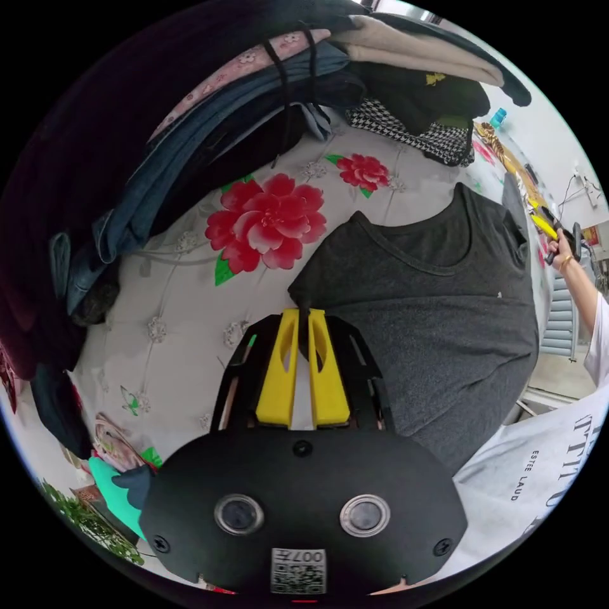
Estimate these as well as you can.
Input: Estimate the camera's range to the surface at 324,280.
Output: 178 millimeters.
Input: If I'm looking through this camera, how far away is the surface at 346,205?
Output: 188 millimeters.
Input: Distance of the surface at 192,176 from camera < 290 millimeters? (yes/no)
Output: Yes.
